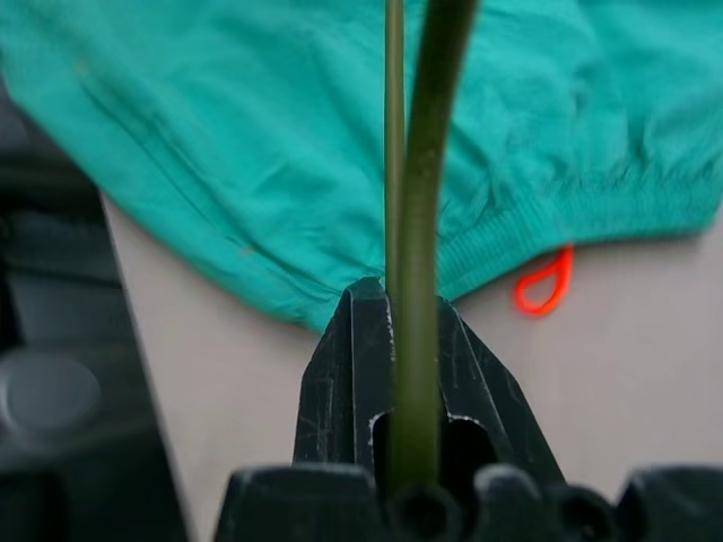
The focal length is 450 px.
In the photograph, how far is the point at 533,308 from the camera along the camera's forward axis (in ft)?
0.701

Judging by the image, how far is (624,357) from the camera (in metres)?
0.211

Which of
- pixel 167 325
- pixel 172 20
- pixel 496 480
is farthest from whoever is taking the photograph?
pixel 172 20

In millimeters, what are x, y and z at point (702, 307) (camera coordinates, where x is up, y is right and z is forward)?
(-22, 175, 224)

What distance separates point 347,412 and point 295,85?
0.218m

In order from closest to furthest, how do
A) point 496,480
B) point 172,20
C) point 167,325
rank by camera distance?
point 496,480
point 167,325
point 172,20

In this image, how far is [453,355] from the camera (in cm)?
6.8

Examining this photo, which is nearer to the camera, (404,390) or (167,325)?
(404,390)

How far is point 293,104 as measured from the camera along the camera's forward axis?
0.236 meters

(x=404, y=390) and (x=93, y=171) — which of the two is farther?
(x=93, y=171)

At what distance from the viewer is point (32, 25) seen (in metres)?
0.236

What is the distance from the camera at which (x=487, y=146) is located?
0.717ft

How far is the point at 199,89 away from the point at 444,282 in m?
0.162

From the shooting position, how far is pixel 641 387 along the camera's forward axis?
0.207m

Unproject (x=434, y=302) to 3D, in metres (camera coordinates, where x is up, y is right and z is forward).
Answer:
(-0.005, 0.012, 0.067)

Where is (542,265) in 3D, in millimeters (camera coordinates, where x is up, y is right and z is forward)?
(0, 91, 218)

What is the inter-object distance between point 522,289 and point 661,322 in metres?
0.072

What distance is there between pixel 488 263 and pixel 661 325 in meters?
0.097

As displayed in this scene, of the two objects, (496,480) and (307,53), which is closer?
(496,480)

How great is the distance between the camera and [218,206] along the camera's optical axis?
20.9 cm

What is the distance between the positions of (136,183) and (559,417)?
0.735ft

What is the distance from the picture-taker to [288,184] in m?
0.214

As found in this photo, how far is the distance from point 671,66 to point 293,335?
26.6cm
